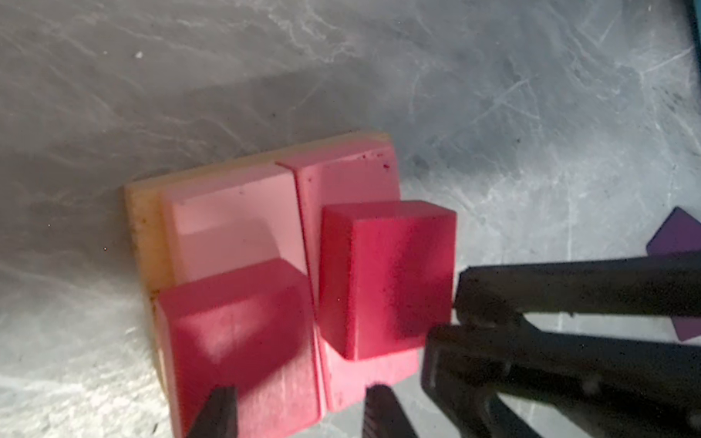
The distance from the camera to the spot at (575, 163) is 222 millimeters.
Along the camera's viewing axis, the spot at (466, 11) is 178 millimeters out.
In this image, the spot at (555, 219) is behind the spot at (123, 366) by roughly 80 millimeters.
